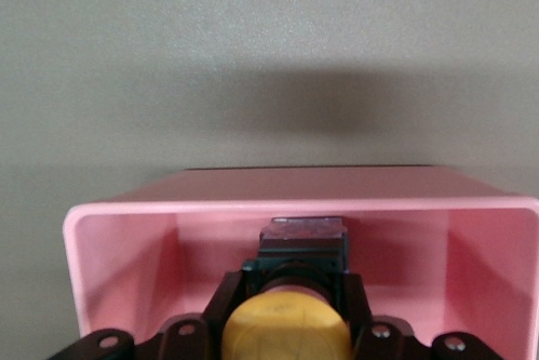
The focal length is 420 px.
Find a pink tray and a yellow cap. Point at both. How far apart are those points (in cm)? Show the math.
Pink tray: at (448, 248), depth ≈ 19.4 cm
Yellow cap: at (285, 340), depth ≈ 11.3 cm
Offset in the image plane ≈ 6.9 cm
Depth offset = 19.4 - 11.3 = 8.1 cm
Total distance = √(offset in the image plane² + depth offset²) = √(6.9² + 8.1²) = 10.6 cm
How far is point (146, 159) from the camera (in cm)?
18.6
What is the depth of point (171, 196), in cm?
13.0
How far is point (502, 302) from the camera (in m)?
0.149
